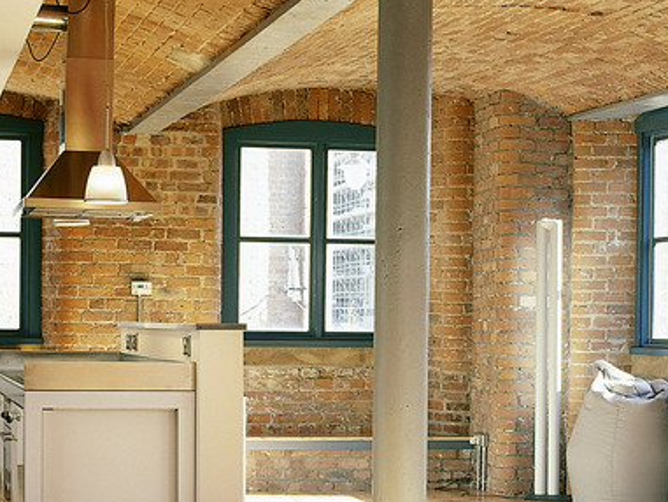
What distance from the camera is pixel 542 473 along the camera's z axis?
39.1 feet

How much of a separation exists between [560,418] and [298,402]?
223 cm

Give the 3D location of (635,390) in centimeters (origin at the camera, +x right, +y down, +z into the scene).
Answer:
(212, 98, 1129)

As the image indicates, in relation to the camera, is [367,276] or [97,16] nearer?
[97,16]

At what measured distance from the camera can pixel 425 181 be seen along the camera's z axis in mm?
6115

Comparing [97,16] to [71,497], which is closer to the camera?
[71,497]

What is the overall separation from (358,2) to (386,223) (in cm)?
311

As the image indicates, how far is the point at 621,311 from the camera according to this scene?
12210mm

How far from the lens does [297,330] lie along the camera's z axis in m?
13.2

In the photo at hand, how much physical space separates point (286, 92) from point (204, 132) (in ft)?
2.47

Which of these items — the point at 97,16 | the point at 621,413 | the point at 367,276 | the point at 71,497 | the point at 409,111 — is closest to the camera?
the point at 409,111

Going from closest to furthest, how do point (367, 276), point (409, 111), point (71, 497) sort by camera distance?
point (409, 111) → point (71, 497) → point (367, 276)

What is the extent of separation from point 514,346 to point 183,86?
11.1ft

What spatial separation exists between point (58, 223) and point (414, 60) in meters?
6.18

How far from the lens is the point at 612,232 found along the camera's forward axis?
40.1 feet

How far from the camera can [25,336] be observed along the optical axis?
42.8ft

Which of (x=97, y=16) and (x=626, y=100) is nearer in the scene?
(x=97, y=16)

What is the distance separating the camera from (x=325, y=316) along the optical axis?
521 inches

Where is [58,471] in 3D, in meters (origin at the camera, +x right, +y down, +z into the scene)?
(-1.26, 1.01, 7.46)

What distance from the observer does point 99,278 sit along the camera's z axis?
12.8 m

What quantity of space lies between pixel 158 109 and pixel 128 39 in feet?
5.03

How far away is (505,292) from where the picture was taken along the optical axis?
1243 cm

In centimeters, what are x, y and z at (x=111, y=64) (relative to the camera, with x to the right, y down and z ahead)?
(-126, -106, 918)
